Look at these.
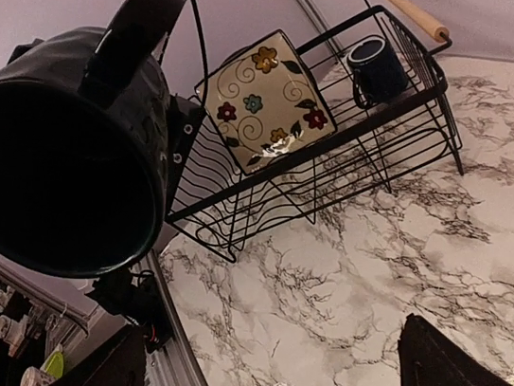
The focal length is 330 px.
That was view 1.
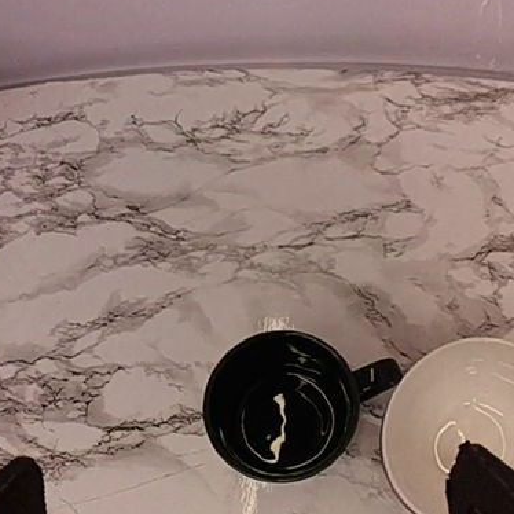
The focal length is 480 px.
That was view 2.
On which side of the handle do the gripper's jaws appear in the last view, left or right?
left

